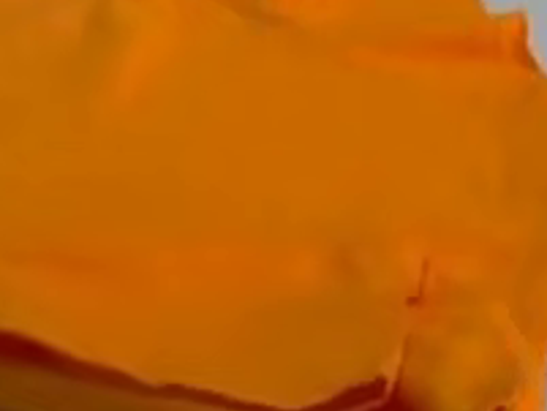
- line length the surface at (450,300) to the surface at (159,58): 19.3 cm
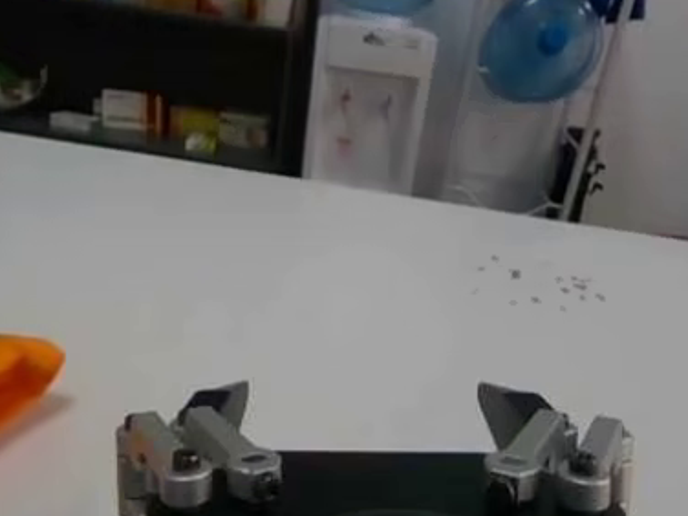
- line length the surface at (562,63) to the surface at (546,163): 57.6 cm
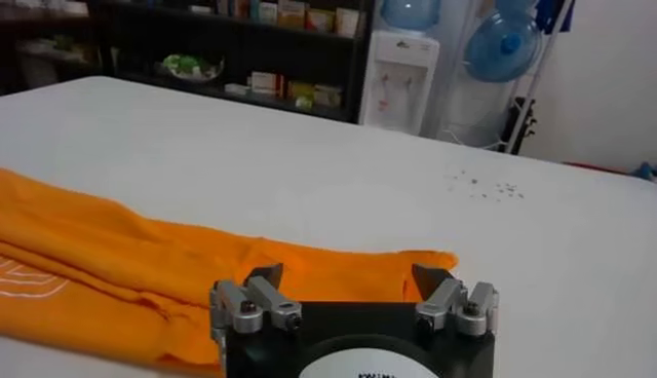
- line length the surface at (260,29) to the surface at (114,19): 94.1 cm
